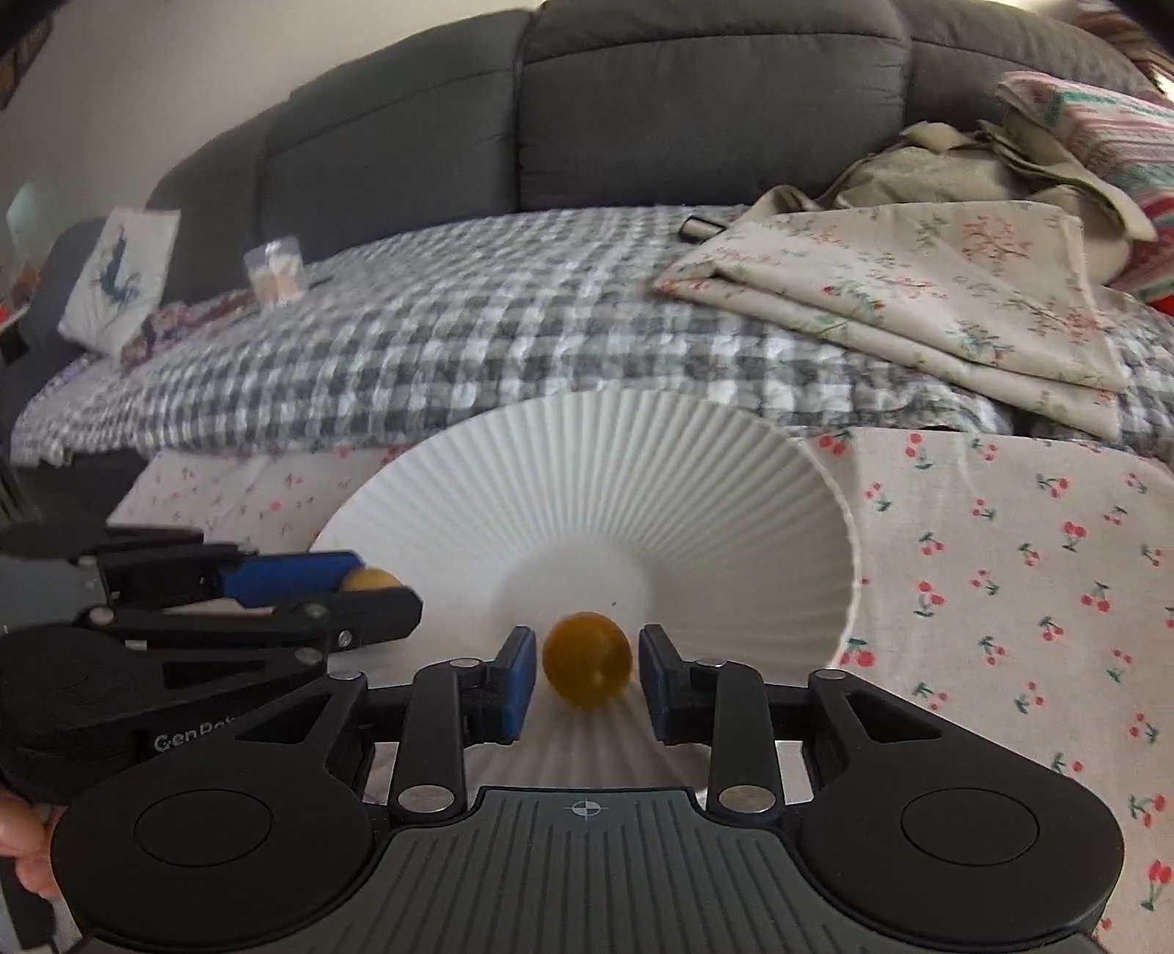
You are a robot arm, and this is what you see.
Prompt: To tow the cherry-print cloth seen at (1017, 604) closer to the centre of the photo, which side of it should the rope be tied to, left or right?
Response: Left

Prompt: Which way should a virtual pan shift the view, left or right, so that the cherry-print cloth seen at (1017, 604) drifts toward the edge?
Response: Left

